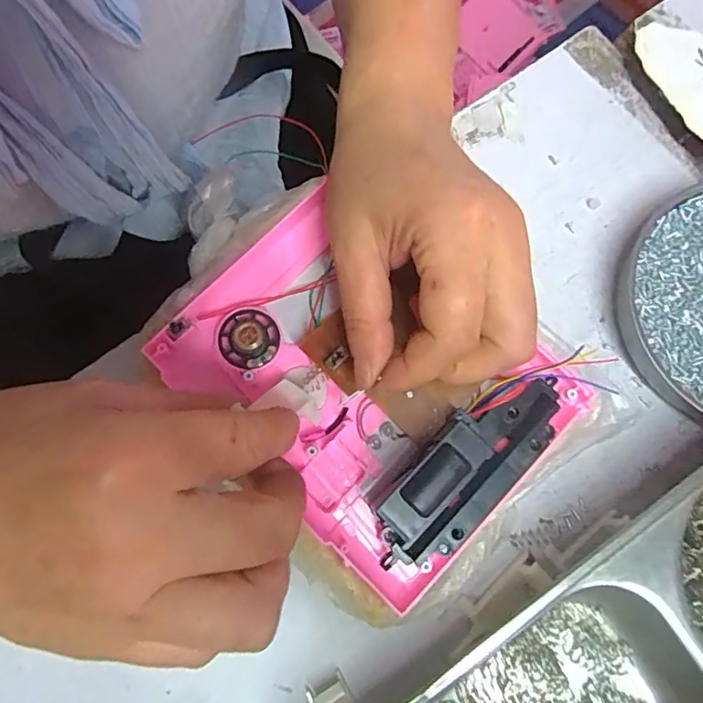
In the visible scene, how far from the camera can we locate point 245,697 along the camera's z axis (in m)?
0.254

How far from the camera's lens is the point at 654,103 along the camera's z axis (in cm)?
32.5

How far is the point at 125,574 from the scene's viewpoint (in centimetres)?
14.4

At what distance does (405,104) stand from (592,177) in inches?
6.03

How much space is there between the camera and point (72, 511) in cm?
13.9

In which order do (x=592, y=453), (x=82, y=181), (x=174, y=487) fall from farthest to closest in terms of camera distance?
(x=592, y=453)
(x=82, y=181)
(x=174, y=487)

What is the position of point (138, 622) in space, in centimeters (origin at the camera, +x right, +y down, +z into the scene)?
(-6.0, 7.6, 15.1)

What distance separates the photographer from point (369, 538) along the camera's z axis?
0.240 m

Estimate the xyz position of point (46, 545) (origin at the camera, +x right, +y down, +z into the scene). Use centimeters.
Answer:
(-7.9, 5.0, 14.0)

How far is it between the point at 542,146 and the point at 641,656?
0.892 ft

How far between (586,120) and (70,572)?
1.135 feet

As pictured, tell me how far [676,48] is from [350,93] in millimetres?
223

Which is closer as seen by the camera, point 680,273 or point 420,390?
point 420,390

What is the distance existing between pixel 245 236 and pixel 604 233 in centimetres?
20.1

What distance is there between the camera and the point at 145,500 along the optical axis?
0.144 meters

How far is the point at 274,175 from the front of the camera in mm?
389

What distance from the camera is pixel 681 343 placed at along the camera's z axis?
28.6 centimetres

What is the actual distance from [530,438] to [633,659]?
12.1 cm

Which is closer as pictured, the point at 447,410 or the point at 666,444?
the point at 447,410

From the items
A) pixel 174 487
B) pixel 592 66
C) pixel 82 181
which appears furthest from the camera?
pixel 592 66

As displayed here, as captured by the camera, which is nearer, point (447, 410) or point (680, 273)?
point (447, 410)

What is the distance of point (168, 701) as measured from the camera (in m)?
0.253

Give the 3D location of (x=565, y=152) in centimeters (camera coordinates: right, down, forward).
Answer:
(12.6, -11.7, 31.7)
